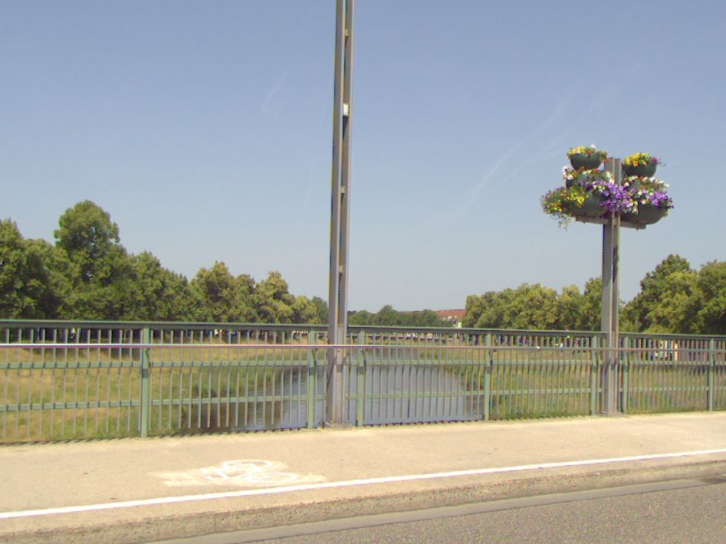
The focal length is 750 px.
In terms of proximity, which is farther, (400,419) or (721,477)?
(400,419)

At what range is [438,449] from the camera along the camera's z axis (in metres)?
8.06

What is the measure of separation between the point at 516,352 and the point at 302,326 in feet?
11.7

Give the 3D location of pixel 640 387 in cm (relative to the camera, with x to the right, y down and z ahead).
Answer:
(458, 184, 1258)

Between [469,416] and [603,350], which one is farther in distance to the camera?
[603,350]

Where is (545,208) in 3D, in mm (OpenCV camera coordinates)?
(2917, -971, 12302)

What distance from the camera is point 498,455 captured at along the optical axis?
8.01m

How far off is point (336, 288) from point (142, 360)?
2.64 meters

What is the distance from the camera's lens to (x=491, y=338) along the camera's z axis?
11.1m

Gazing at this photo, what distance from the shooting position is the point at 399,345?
10271 mm

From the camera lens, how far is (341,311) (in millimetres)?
9855

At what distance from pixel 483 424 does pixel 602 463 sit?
2.71 m

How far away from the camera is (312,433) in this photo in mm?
8782

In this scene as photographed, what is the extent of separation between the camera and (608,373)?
40.1 ft

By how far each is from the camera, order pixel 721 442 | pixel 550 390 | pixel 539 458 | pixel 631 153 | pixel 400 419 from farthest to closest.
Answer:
pixel 631 153
pixel 550 390
pixel 400 419
pixel 721 442
pixel 539 458

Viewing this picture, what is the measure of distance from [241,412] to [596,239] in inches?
257

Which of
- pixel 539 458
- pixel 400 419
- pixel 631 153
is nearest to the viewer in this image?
pixel 539 458

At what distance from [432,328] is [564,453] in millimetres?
2952

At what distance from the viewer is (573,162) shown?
468 inches

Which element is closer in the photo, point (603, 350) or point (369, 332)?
point (369, 332)

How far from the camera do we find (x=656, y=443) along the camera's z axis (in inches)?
351

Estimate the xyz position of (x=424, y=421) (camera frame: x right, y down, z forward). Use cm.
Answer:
(85, 199, 1040)

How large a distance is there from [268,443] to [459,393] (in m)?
3.53
